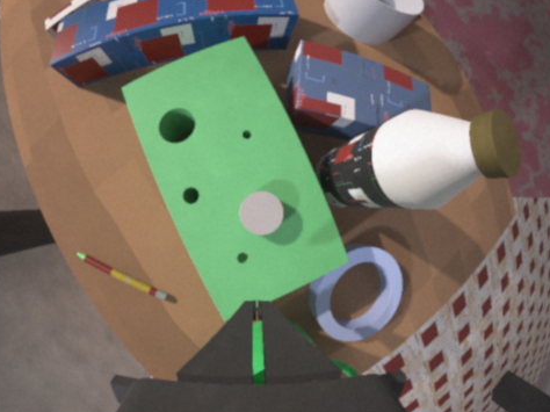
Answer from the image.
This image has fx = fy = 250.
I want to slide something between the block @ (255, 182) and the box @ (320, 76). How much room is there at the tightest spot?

about 0.4 inches

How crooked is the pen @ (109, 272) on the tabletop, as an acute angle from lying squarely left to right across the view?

about 23°

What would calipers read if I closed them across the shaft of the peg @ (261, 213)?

about 1.2 inches

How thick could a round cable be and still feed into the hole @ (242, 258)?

about 0.3 inches

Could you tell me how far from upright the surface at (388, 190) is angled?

about 0°

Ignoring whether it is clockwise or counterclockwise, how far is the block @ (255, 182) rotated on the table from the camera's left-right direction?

about 66°

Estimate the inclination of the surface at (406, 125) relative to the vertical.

about 25°

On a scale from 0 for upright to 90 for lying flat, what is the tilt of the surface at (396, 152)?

about 24°

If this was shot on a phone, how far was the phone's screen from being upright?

about 80°

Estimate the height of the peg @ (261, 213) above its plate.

about 0.4 inches

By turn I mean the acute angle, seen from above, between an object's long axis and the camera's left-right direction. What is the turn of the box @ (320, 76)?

about 7°

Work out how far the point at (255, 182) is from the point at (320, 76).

about 4.3 inches

